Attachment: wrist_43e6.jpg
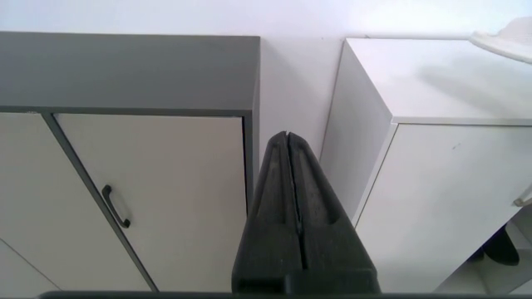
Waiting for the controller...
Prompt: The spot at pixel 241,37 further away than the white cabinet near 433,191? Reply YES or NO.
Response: YES.

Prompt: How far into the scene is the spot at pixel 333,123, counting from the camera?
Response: Roughly 57.2cm.

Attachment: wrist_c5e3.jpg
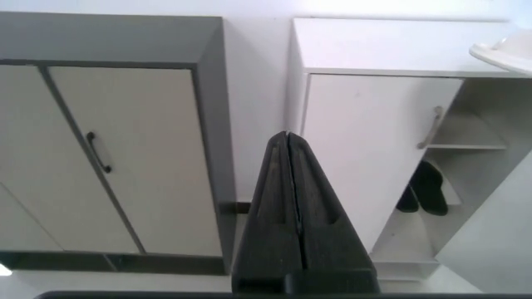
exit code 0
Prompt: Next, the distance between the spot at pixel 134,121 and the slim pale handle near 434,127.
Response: Estimated: 50.9cm.

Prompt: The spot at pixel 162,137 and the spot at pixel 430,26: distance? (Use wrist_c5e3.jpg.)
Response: Approximately 59.1cm.

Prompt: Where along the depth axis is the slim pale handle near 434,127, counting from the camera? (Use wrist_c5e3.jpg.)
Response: 46.0cm, roughly.

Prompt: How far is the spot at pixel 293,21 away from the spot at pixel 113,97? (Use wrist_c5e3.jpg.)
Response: ~38.7cm

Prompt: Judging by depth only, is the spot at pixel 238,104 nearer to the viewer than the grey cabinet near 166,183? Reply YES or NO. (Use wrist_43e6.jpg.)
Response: YES.

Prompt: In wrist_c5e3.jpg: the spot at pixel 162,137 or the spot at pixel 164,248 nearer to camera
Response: The spot at pixel 162,137, by the look of it.

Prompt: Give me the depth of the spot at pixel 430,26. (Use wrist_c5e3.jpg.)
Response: The camera is 58.3cm from the spot at pixel 430,26.

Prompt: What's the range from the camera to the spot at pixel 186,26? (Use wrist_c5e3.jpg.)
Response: It's roughly 54.8cm from the lens.

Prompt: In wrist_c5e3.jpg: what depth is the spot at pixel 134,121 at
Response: 48.0cm from the camera.

